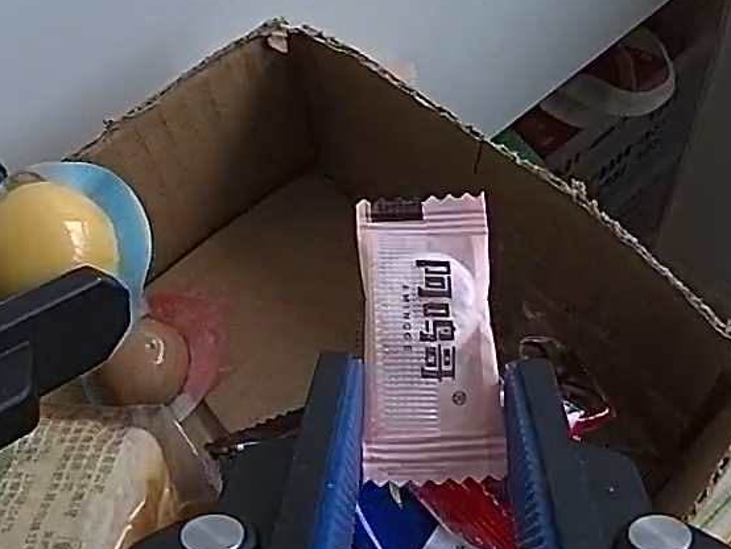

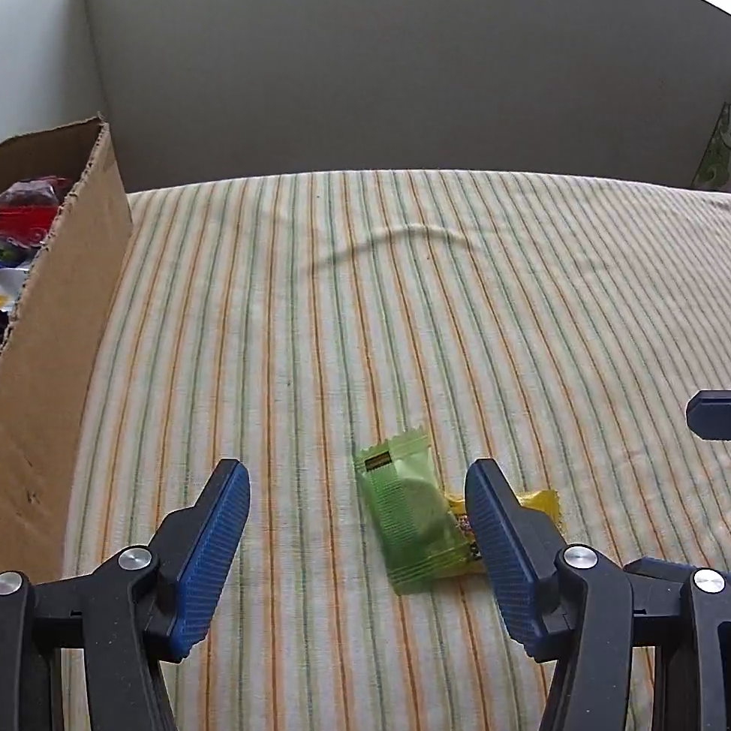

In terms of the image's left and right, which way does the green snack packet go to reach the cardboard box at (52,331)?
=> left
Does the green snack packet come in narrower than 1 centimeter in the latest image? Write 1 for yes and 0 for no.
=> 0
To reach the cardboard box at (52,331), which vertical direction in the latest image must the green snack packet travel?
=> up
